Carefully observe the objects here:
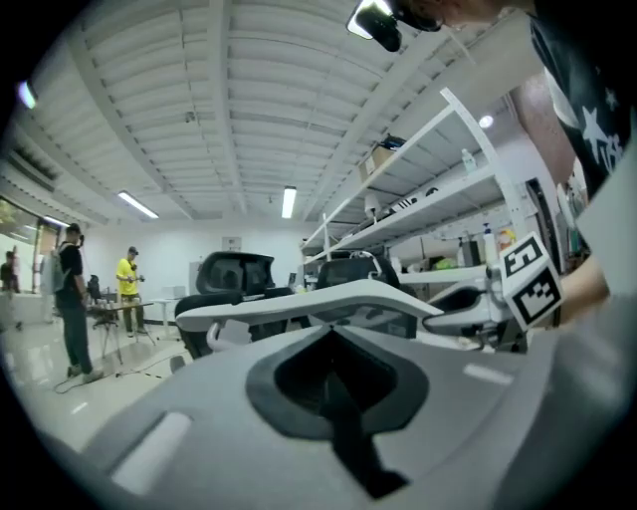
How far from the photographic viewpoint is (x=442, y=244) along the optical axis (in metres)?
1.927

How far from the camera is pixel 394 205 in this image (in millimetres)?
1529

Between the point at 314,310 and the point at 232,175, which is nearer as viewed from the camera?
the point at 314,310

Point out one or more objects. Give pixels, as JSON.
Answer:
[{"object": "white hanger", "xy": [328, 299]}]

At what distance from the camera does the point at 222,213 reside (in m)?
3.129

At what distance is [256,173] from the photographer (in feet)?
7.143

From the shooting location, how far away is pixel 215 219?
3048 mm

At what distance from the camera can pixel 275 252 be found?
337.5cm

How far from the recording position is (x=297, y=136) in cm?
159.5

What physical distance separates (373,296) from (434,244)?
98.99 inches

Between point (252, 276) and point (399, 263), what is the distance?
37.97 inches

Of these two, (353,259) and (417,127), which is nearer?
(353,259)

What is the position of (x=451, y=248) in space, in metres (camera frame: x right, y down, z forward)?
(1.826, -0.063, 1.791)

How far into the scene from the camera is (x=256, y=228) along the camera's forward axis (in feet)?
10.924

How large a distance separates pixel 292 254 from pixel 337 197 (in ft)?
5.453

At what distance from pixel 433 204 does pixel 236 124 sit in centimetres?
206.6

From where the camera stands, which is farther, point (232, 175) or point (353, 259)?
point (232, 175)

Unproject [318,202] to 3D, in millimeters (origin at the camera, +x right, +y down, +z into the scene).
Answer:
(-128, -1146, 3320)
